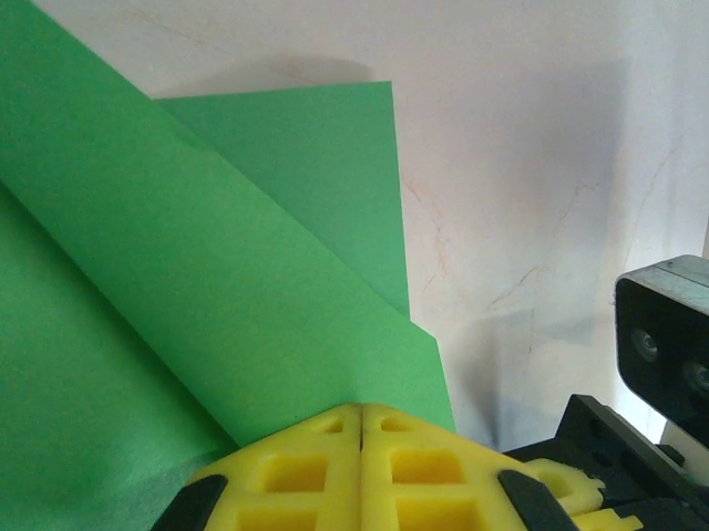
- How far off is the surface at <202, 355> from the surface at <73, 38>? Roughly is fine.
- My estimate is 5 cm.
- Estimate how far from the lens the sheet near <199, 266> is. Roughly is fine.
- Somewhere near 7 cm.
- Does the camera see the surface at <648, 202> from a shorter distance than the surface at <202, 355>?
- no
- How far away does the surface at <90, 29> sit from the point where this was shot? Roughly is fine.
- 6 cm, roughly.
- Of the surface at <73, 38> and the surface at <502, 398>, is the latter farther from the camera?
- yes
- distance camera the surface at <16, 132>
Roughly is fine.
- Looks like 5 cm.
